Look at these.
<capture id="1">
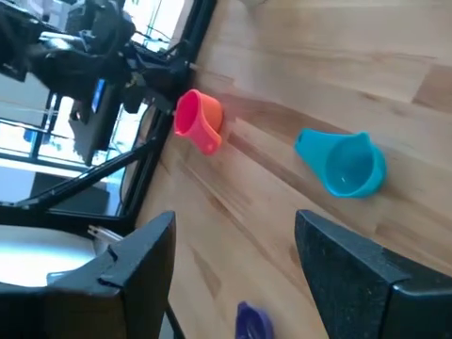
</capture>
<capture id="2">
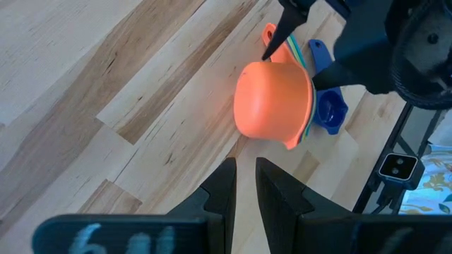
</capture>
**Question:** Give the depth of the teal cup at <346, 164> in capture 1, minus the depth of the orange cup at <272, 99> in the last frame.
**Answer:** 10.1 centimetres

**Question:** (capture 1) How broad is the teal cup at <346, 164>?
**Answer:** 6.3 centimetres

